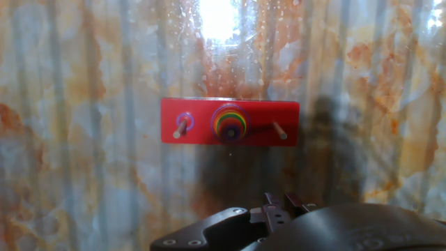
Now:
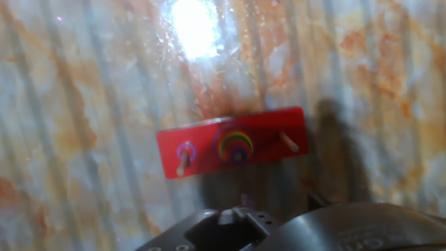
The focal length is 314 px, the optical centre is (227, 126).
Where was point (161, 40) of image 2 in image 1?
[183, 14]
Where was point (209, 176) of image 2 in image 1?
[201, 148]
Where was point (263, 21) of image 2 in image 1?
[281, 16]
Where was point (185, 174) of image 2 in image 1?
[179, 141]
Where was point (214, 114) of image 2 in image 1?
[217, 93]
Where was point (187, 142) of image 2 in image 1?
[188, 113]
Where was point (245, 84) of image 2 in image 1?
[252, 71]
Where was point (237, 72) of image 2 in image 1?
[248, 59]
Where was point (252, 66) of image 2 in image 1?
[262, 56]
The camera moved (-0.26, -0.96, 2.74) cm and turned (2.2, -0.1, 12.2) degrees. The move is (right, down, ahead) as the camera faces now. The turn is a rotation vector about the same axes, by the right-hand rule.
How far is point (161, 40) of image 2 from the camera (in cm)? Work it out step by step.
Same point in image 1: (183, 14)
Lens distortion: small
Without the rotation = (183, 14) rotated by (-2.2, 0.1, -12.2) degrees = (163, 39)
Parallax in x = 163 - 161 = 2 px, too small to triangulate
Estimated depth ≈ 36.7 cm
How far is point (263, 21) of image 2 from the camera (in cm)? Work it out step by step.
Same point in image 1: (281, 16)
Lens distortion: small
Without the rotation = (281, 16) rotated by (-2.2, 0.1, -12.2) degrees = (258, 20)
Parallax in x = 258 - 263 = -5 px, too small to triangulate
Estimated depth ≈ 36.8 cm
